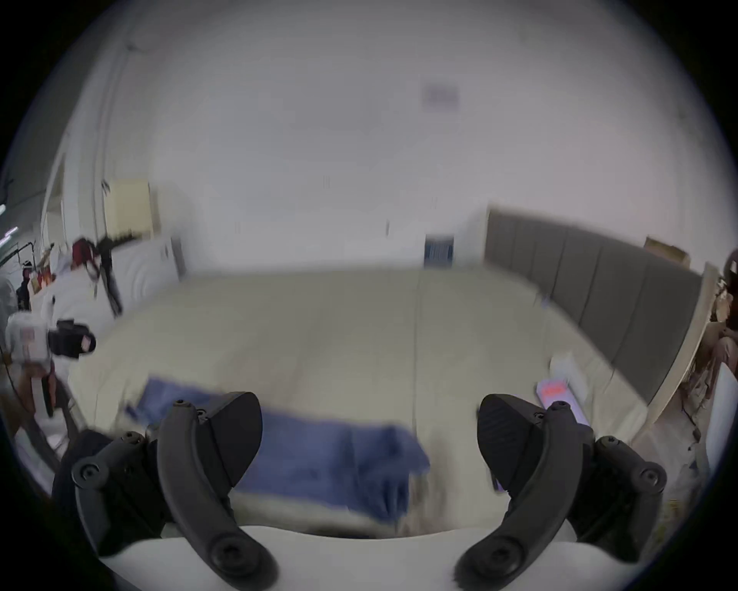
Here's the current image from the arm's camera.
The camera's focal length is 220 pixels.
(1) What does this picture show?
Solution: It shows a wide-angle view past two dark gripper fingers of a blue cloth on a pale, bed-like surface in front of a white wall.
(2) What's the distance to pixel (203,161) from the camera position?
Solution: 105.7cm
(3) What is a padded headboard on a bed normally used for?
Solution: It is normally used to support a person's back or head when they sit up in bed.
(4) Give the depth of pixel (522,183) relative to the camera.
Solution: 104.5cm
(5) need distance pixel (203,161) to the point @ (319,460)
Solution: 181.6cm
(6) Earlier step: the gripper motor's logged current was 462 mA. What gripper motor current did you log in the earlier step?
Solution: The logged gripper motor current was 462 mA.
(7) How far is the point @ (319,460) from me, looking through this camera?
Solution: 26.5cm
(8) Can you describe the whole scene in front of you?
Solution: I see a pale, bed-like surface with a blue cloth lying across it and a grey padded panel along its right side. A plain white wall stands behind it, and various items are cluttered at the far left and right edges. My two dark gripper fingers are in the foreground.
